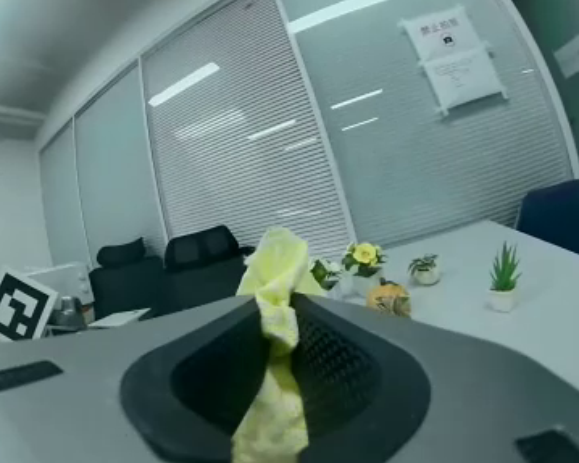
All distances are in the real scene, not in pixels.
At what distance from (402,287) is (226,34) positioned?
1.540m

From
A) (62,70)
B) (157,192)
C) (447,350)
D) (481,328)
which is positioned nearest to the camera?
(447,350)

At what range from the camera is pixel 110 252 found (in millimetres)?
1409

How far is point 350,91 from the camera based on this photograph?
98.0 cm

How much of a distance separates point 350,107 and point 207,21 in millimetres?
1122

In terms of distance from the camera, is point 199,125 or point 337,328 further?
point 199,125

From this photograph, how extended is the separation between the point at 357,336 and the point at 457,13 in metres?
1.423

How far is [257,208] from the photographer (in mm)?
1237

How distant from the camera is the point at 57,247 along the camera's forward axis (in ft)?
7.050

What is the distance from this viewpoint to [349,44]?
92.7cm

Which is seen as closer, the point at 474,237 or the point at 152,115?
the point at 474,237

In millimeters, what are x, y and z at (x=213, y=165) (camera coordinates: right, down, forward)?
(-425, -359, 1277)

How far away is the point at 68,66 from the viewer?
1616 mm

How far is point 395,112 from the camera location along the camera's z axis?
0.940 metres

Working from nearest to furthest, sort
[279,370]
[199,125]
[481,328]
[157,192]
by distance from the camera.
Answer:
1. [279,370]
2. [481,328]
3. [199,125]
4. [157,192]

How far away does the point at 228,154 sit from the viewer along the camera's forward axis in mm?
1234

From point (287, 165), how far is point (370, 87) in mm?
537

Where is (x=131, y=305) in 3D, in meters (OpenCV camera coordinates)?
(-0.910, 0.473, 1.294)

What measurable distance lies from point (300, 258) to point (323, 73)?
1.176 meters

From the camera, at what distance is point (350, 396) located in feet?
0.242

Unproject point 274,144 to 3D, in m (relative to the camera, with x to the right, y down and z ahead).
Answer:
(-0.071, -0.427, 1.141)

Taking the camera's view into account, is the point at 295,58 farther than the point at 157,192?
No

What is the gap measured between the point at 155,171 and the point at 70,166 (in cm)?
137.9
